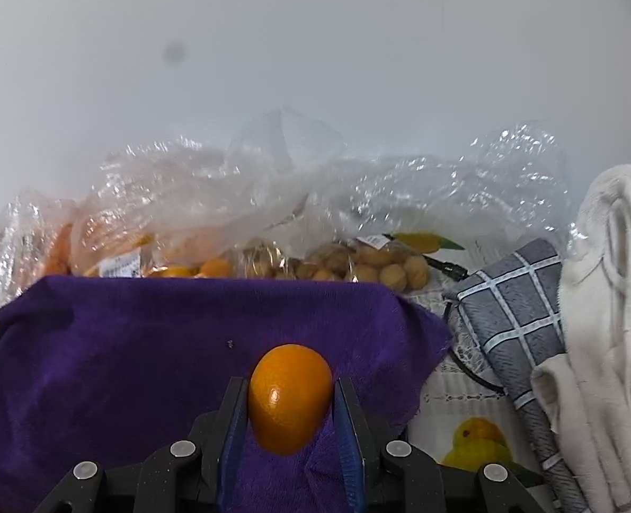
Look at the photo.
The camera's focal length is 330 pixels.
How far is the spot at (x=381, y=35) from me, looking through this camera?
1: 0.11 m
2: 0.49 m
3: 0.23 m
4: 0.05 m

3: 0.23 m

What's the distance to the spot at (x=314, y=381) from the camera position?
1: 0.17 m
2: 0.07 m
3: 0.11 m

3: 0.11 m

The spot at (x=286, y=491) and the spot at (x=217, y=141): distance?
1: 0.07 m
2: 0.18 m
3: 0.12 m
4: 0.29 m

4: 0.29 m

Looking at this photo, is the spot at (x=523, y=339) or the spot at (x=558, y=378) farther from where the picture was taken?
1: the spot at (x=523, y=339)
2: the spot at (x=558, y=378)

1: the spot at (x=523, y=339)

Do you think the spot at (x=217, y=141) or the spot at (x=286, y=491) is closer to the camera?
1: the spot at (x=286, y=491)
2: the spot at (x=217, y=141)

1: the spot at (x=286, y=491)

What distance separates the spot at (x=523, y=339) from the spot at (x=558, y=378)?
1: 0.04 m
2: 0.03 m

1: 0.04 m

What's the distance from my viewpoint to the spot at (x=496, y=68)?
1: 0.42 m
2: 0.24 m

2: 0.24 m

